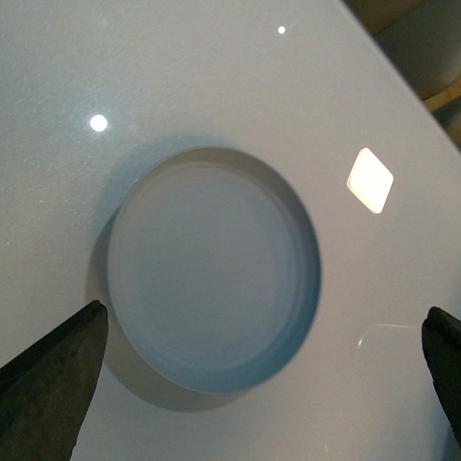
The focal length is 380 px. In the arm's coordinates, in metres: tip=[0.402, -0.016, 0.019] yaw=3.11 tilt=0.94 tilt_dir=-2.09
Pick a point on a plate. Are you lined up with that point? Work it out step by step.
Plate: at (210, 274)
Where the gripper would land if lowered straight down: (72, 327)
Error right in the image ≈ 0.104 m
Error up in the image ≈ 0.049 m
Image right, in the arm's axes = (cos(yaw), sin(yaw)) = (cos(3.11), sin(3.11)) = (-1.000, 0.032)
Image up, in the arm's axes = (-sin(yaw), cos(yaw)) = (-0.032, -1.000)
Move = error right × image right + error up × image up = 0.104 × (-1.000, 0.032) + 0.049 × (-0.032, -1.000) = (-0.106, -0.046) m
New position = tip + move = (0.402, -0.016) + (-0.106, -0.046) = (0.296, -0.062) m
Length of the move = √((-0.106)² + (-0.046)²) = 0.116 m
Lined up (within 0.02 m)? 0.116 ≥ 0.02, so no
